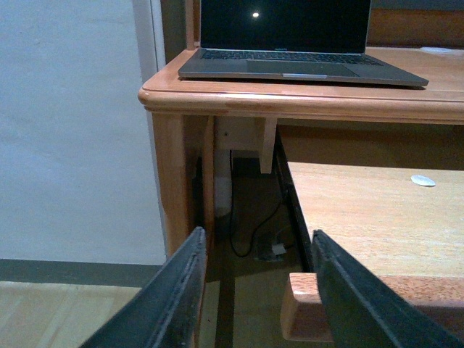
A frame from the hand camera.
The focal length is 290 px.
Query: How far into the scene is the small white round disc at pixel (421, 180), counting from the camera?
(1) 0.328 metres (2) 0.196 metres
Result: (1)
Query: The gripper needs to line up with the small white round disc at pixel (421, 180); what side-to-side move does that take?
(1) left 0.208 metres (2) right 0.208 metres
Result: (2)
